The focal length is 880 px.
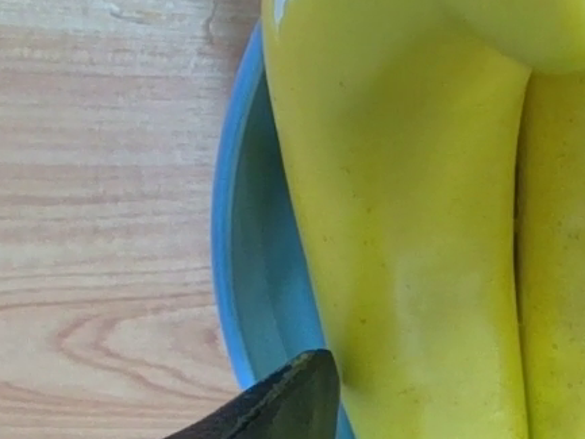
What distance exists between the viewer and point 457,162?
0.375ft

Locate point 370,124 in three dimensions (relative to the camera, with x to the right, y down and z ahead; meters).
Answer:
(0.010, -0.012, 0.110)

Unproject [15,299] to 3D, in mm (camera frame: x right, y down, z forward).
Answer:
(-54, 16, 196)

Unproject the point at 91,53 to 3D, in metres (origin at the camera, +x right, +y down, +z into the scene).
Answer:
(-0.034, -0.029, 0.170)

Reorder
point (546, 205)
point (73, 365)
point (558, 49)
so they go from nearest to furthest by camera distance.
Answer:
1. point (558, 49)
2. point (546, 205)
3. point (73, 365)

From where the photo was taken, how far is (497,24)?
0.266ft

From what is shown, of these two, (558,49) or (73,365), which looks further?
(73,365)

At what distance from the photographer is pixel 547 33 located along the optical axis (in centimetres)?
7.6

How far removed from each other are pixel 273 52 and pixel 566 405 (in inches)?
2.95

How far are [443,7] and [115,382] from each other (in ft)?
0.45

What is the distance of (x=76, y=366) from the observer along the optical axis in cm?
20.3

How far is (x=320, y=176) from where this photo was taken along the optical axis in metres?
0.12

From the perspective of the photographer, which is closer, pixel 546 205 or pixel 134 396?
pixel 546 205

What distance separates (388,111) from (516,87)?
1.7 centimetres

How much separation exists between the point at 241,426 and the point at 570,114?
5.9 cm

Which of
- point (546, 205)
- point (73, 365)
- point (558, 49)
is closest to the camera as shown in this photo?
point (558, 49)

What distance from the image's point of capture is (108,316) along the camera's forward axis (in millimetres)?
196

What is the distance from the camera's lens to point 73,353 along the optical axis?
0.20 m

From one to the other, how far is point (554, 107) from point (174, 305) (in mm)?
101

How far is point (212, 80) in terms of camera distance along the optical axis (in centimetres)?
17.0

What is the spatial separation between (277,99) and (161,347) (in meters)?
0.09

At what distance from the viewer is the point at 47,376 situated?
0.20 m
